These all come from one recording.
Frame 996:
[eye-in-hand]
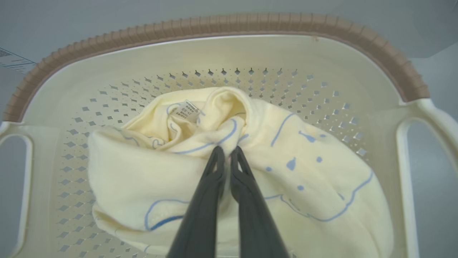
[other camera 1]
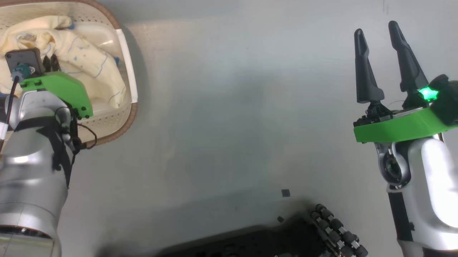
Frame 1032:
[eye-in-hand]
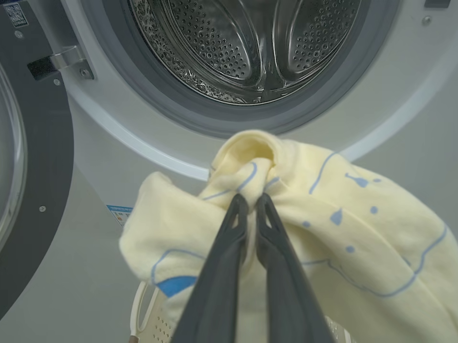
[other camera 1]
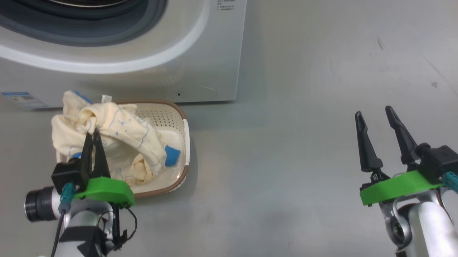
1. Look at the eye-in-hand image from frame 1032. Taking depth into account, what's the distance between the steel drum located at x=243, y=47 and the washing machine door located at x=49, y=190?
502 millimeters.
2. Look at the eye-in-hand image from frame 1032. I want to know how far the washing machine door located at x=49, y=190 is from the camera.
287 millimeters.
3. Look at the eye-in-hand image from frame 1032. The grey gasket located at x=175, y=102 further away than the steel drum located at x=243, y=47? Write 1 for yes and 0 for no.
0
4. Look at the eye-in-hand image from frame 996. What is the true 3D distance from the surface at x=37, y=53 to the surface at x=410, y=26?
583 millimeters.
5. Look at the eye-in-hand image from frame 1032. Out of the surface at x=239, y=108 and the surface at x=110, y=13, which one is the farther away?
The surface at x=239, y=108.
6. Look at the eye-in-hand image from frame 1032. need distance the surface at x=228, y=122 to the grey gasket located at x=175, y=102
74 millimeters.
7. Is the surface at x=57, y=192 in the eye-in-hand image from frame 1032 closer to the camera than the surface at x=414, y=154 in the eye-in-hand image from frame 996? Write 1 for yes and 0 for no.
0
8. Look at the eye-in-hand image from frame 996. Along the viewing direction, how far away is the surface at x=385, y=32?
263 millimeters.
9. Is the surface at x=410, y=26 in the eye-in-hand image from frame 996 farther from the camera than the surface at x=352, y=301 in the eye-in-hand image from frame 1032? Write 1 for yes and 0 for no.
1
